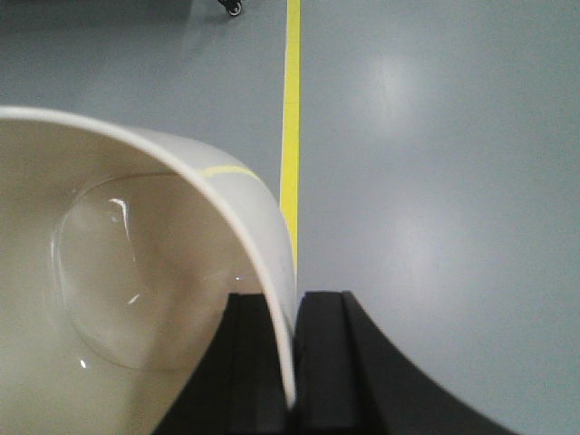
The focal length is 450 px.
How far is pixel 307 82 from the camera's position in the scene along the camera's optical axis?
1.555 metres

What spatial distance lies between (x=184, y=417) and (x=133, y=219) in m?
0.141

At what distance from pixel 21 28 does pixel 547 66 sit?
1964 mm

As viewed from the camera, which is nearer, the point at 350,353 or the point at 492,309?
the point at 350,353

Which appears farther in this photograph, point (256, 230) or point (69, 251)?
point (69, 251)

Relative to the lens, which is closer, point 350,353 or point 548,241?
point 350,353

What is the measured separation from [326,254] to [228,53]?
877 mm

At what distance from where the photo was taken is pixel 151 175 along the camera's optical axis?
187 mm

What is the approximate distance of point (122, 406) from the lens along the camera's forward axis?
0.195 m

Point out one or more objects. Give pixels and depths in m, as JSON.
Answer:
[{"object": "glossy cream-white plastic bin", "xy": [119, 273], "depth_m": 0.207}]

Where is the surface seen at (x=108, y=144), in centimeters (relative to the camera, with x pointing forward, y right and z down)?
(15.2, -6.1, -2.0)

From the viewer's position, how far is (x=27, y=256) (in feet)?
0.615

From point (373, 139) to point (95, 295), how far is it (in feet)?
4.355

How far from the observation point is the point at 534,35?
1.630m

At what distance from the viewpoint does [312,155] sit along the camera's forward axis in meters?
1.404

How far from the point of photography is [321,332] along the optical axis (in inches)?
3.99

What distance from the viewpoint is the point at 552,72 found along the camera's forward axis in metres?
1.545

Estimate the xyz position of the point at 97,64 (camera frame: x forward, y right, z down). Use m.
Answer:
(1.670, -0.710, -0.512)
